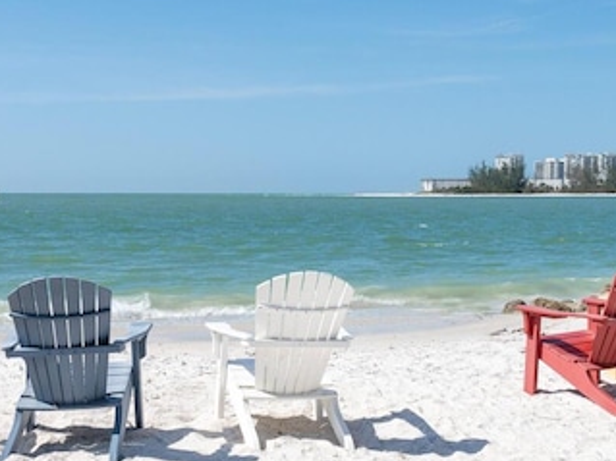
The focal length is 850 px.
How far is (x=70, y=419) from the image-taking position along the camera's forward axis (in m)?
5.79

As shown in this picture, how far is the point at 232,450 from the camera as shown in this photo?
5000mm

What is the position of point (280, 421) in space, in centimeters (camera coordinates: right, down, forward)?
(-18, 126, 563)

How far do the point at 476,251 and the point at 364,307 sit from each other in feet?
48.7

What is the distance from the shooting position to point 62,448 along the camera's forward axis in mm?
5069

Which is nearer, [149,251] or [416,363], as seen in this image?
[416,363]

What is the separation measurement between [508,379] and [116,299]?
1112 cm

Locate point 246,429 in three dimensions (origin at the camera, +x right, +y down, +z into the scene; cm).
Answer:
(-36, 117, 504)

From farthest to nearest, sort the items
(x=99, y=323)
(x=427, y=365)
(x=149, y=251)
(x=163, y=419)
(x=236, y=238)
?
(x=236, y=238), (x=149, y=251), (x=427, y=365), (x=163, y=419), (x=99, y=323)

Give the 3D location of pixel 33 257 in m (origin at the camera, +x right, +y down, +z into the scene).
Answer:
(-8.65, 0.85, 27.03)

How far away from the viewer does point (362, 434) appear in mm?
5387

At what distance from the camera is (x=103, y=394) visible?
5.01m

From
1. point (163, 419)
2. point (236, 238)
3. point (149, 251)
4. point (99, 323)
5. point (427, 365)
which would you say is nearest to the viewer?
point (99, 323)

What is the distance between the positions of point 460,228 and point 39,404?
4267cm

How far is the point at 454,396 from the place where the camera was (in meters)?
6.38

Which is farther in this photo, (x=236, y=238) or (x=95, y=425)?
(x=236, y=238)

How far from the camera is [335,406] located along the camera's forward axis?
5.16 metres

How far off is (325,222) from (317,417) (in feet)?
160

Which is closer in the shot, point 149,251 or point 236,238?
point 149,251

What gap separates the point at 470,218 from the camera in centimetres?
5979

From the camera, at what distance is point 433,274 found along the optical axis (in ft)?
70.6

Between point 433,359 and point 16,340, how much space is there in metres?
4.41

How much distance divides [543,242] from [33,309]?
3292 cm
